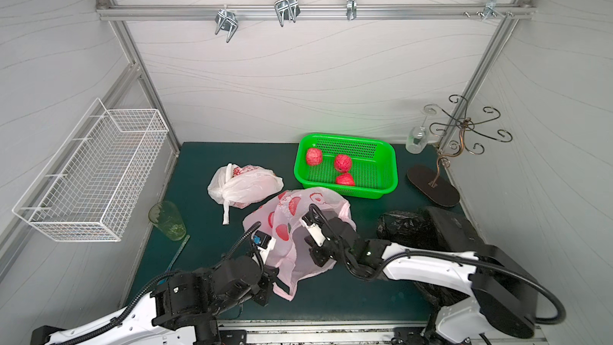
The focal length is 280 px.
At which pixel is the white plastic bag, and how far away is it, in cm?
(241, 187), 94.8 cm
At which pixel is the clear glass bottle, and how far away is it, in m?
(417, 140), 0.976 m
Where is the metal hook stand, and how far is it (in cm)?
(466, 126), 85.8 cm
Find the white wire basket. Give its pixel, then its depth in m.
(116, 151), 0.779 m
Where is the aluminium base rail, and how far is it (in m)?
(290, 337), 0.767 m
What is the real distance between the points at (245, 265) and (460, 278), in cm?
36.9
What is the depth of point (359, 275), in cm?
62.1
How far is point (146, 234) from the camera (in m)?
1.018
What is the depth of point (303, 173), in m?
1.139
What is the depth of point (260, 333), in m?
0.782
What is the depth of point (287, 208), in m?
0.861
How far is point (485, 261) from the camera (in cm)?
49.3
